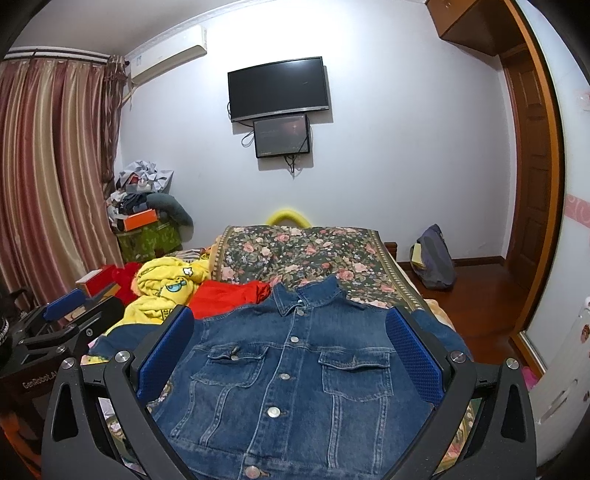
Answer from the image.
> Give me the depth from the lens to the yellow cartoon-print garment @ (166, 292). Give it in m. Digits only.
0.654
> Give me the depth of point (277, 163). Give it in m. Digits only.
1.632
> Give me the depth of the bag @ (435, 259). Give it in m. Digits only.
1.402
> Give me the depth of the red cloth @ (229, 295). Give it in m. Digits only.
0.683
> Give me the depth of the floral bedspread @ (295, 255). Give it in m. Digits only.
0.913
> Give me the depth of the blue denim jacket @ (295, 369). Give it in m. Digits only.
0.358
